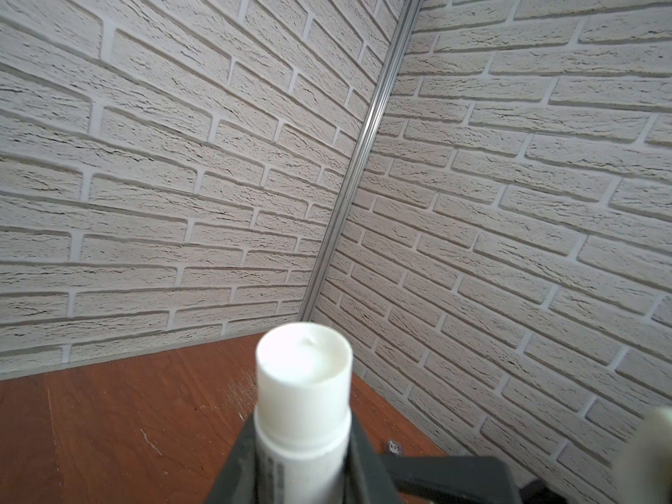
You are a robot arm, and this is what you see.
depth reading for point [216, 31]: 45.1 centimetres
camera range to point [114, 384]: 42.0 centimetres
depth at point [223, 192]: 56.1 centimetres
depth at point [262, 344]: 6.8 centimetres
